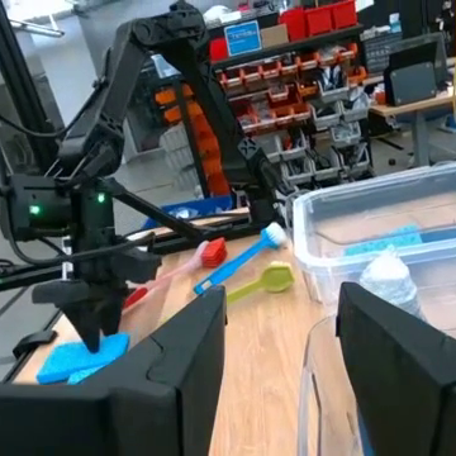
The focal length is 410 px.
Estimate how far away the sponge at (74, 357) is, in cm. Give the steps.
Real span ~ 11.3 cm
Endpoints: (39, 370), (128, 340)
Apparent span = sqrt((128 - 39)**2 + (370 - 340)**2) = 94 px
Distance from the camera = focal length * real span / apparent span = 410 * 11.3 / 94 = 49.3 cm
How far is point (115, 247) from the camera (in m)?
0.502
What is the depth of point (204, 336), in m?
0.074
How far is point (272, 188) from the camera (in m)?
0.757
